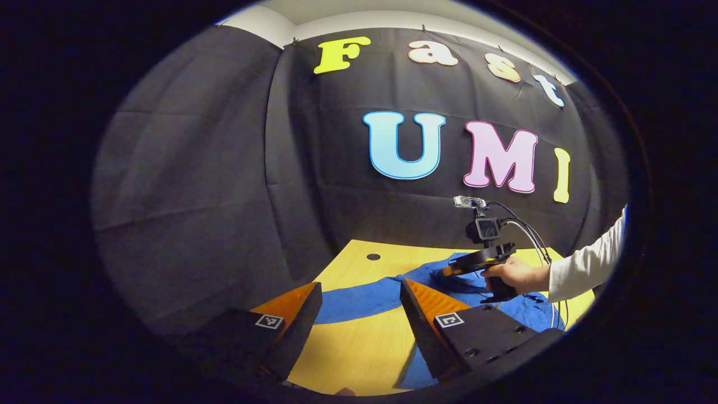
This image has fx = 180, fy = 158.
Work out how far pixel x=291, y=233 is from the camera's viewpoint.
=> I'd say 0.823 m.
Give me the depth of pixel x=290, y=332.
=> Approximately 0.065 m.
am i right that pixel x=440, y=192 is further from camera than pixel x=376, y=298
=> yes
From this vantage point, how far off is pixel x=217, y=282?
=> It's roughly 0.499 m from the lens.
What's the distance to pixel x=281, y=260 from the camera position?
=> Depth: 0.819 m.
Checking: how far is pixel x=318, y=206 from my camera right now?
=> 0.832 m or so.
